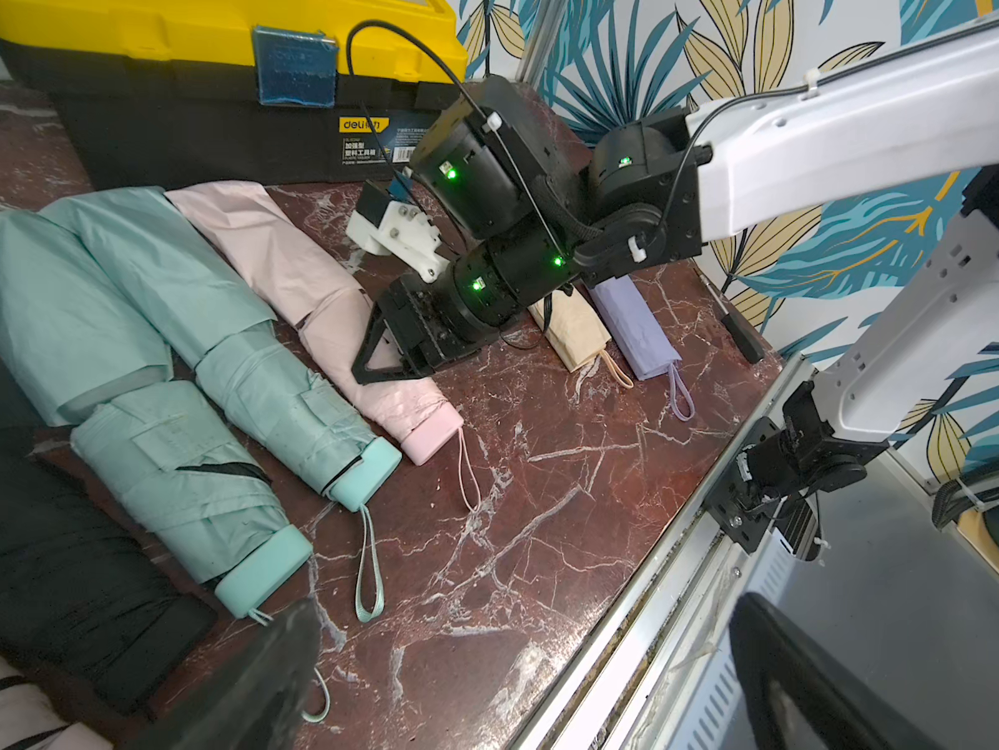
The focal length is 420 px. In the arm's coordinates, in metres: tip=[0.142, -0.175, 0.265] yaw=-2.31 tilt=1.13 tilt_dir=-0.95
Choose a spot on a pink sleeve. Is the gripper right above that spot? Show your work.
Pink sleeve: pixel (251, 241)
Going straight down, the gripper lands at: (370, 663)
Error right in the image ≈ -0.170 m
Error up in the image ≈ 0.298 m
Image right, in the arm's axes = (cos(yaw), sin(yaw)) = (cos(-2.31), sin(-2.31)) = (-0.674, -0.739)
Image up, in the arm's axes = (-sin(yaw), cos(yaw)) = (0.739, -0.674)
Move = error right * image right + error up * image up = -0.170 * (-0.674, -0.739) + 0.298 * (0.739, -0.674) = (0.335, -0.075) m
Target = tip + move = (0.142, -0.175) + (0.335, -0.075) = (0.477, -0.250) m
Distance to move = sqrt(0.335^2 + (-0.075)^2) = 0.343 m
Lined up (within 0.02 m)? 0.343 >= 0.02, so no
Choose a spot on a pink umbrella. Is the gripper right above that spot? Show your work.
Pink umbrella: pixel (393, 406)
Going straight down, the gripper lands at: (370, 663)
Error right in the image ≈ -0.021 m, ignoring height (the point only appears right of the landing spot because of the viewpoint)
Error up in the image ≈ 0.167 m
Image right, in the arm's axes = (cos(yaw), sin(yaw)) = (cos(-2.31), sin(-2.31)) = (-0.674, -0.739)
Image up, in the arm's axes = (-sin(yaw), cos(yaw)) = (0.739, -0.674)
Move = error right * image right + error up * image up = -0.021 * (-0.674, -0.739) + 0.167 * (0.739, -0.674) = (0.138, -0.097) m
Target = tip + move = (0.142, -0.175) + (0.138, -0.097) = (0.280, -0.272) m
Distance to move = sqrt(0.138^2 + (-0.097)^2) = 0.169 m
Lined up (within 0.02 m)? 0.169 >= 0.02, so no
